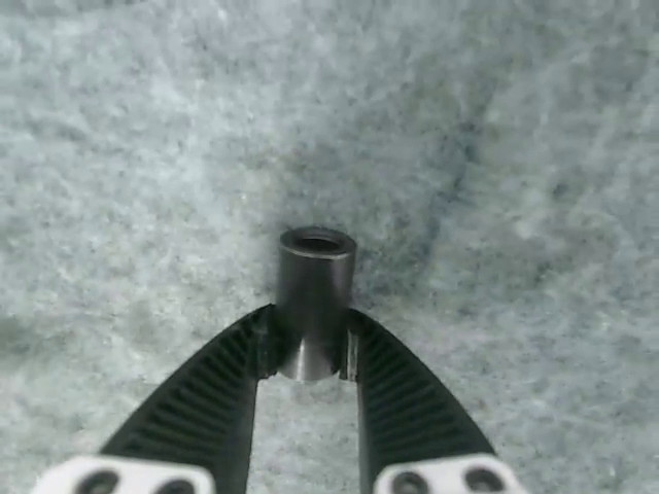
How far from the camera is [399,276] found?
0.12 meters

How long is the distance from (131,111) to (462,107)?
78 mm

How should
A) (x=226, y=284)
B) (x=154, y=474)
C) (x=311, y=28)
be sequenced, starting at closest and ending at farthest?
(x=154, y=474) → (x=311, y=28) → (x=226, y=284)

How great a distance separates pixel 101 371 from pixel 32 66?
8.4cm

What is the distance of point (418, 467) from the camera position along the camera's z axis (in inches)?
2.99

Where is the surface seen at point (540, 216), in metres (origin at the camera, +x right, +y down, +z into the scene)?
(0.049, -0.008, 0.115)

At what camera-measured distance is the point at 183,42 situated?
106mm

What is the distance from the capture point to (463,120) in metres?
0.11

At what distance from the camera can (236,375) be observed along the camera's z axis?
0.10m

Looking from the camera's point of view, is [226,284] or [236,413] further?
[226,284]

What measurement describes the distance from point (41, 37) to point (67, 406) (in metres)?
0.10

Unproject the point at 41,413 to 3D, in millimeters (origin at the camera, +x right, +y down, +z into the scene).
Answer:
(-92, 51, 143)

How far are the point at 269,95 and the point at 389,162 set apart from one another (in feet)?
0.11

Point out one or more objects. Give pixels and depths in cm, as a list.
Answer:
- dark metal sleeve (315, 283): 10.5 cm

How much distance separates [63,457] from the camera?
0.488 feet

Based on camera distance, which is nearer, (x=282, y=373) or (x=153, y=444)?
(x=153, y=444)

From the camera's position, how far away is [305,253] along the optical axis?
0.10 meters

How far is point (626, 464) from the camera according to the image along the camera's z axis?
0.14 meters
